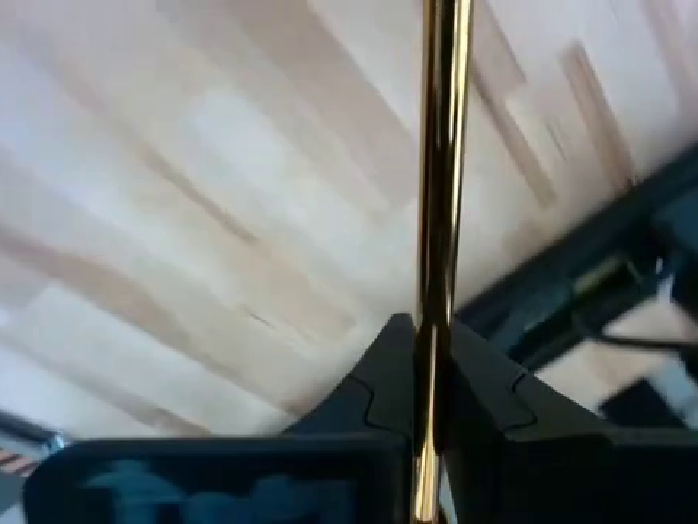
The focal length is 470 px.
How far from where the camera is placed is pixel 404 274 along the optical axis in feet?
0.856

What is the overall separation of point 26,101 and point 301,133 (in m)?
0.104

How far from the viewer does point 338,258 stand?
0.819 ft

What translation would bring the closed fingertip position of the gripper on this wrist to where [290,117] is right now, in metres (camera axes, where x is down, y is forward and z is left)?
(-0.080, 0.097, 0.044)

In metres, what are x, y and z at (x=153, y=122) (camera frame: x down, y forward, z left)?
(-0.057, 0.199, 0.080)

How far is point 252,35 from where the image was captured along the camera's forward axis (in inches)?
7.29

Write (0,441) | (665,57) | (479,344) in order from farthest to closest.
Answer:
(0,441)
(665,57)
(479,344)

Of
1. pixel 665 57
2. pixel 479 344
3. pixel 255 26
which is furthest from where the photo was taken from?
pixel 665 57

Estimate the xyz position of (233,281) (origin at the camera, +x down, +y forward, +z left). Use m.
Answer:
(0.010, 0.248, 0.059)

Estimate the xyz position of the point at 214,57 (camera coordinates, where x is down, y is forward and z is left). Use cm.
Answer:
(-8.0, 18.8, 5.2)

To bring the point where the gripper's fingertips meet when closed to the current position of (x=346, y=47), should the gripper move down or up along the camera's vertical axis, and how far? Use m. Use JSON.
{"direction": "up", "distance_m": 0.105}

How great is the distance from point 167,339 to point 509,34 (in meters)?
0.228

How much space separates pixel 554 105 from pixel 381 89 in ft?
0.282

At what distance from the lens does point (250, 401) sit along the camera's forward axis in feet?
0.986

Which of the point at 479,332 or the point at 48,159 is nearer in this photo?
the point at 48,159

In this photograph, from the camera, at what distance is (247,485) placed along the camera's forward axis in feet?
0.112

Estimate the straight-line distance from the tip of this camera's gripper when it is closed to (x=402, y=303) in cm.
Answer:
16.5

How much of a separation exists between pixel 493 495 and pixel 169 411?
10.67 inches

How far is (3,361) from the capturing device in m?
0.256

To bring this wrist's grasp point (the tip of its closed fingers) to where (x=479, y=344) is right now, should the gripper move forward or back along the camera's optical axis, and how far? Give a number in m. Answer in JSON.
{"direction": "back", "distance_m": 0.023}

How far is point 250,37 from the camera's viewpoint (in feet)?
0.608

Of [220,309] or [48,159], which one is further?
[220,309]

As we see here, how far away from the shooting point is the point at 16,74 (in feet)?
0.600

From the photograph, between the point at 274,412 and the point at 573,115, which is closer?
the point at 573,115

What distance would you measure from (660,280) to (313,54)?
22.7 cm

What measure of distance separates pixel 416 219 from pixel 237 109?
0.099 meters

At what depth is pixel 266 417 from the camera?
31.1 centimetres
